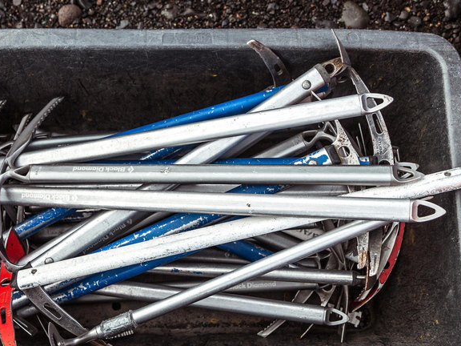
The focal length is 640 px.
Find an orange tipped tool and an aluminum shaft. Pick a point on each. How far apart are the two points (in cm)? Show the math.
Orange tipped tool: at (6, 302), depth ≈ 86.0 cm
Aluminum shaft: at (218, 202), depth ≈ 81.5 cm
Offset across the image ≈ 31.3 cm
Depth offset = 86.0 - 81.5 = 4.5 cm
Total distance = sqrt(offset across the image^2 + depth offset^2) = sqrt(31.3^2 + 4.5^2) = 31.6 cm
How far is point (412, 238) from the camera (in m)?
0.935
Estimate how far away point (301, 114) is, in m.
0.825
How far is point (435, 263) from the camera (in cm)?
88.0
